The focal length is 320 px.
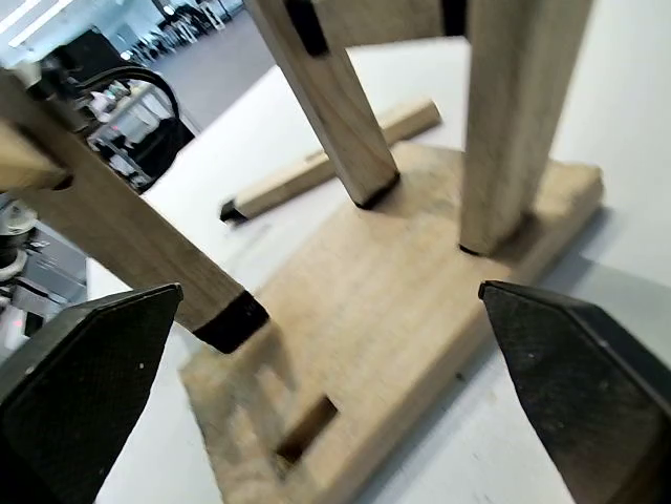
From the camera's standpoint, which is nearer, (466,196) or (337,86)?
(466,196)

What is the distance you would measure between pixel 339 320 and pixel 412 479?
7.9 cm

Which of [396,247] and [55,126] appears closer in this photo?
[55,126]

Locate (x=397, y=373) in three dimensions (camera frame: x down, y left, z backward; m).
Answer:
(0.044, -0.028, -0.138)

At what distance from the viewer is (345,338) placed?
6.44 inches

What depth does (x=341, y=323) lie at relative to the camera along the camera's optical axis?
171mm

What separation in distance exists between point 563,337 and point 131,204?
0.577ft

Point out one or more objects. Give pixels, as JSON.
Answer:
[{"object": "loose crossbar", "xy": [326, 159]}]

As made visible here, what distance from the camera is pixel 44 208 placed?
14.1 cm

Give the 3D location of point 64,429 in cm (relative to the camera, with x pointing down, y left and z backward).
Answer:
(2.9, 4.9, -5.7)

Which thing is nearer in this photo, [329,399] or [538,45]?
[538,45]

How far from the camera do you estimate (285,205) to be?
13.13 inches

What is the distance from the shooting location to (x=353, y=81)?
0.18 m

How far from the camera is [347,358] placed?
0.510ft

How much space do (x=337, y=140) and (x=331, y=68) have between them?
3.7 cm

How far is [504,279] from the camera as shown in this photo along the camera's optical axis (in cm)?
14.1

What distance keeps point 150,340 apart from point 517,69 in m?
0.12

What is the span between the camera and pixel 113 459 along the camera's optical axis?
0.07m
